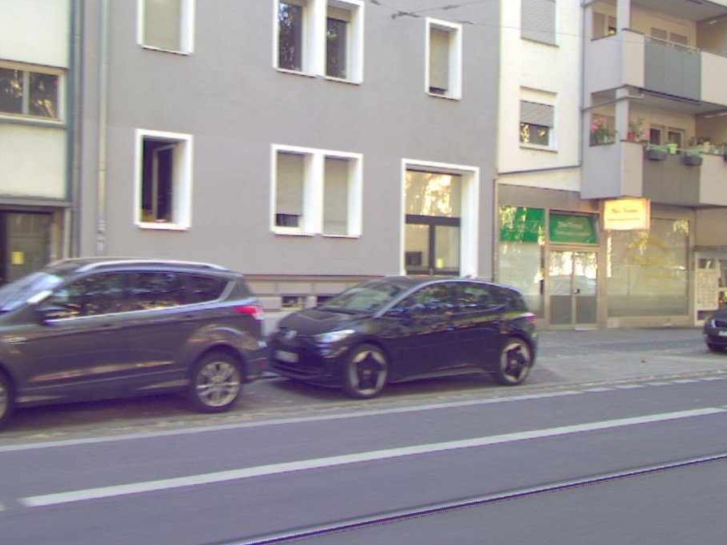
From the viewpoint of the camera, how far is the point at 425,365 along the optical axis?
10.9m

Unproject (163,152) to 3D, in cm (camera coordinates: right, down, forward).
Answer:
(-485, -280, 1860)

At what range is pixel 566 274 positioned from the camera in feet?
73.6

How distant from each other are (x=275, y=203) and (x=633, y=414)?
9.67 m

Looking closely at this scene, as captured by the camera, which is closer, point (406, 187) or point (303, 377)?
point (303, 377)

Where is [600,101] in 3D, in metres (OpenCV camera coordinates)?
(6.69, -4.70, 23.31)

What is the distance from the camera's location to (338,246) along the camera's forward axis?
1751cm

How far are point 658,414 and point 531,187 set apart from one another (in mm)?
12941

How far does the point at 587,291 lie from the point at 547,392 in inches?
512

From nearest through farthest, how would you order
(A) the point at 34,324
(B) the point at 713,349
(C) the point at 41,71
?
(A) the point at 34,324, (C) the point at 41,71, (B) the point at 713,349

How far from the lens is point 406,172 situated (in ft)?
72.0

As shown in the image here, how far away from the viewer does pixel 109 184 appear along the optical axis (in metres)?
14.3

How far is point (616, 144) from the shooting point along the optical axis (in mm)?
21250

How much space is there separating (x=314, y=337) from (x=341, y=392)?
2.58 ft

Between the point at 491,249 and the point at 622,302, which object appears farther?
the point at 622,302

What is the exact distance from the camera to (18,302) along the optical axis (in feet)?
25.2

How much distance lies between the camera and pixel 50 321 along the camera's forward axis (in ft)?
25.7

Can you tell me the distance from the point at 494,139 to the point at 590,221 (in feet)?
14.5

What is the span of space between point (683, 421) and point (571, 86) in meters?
15.6

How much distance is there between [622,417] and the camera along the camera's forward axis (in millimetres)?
8721

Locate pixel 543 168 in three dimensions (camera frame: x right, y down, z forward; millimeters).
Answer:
(4753, -2686, 21773)

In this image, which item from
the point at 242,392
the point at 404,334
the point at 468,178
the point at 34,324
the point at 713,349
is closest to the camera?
the point at 34,324

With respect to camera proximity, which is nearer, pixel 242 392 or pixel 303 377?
pixel 242 392
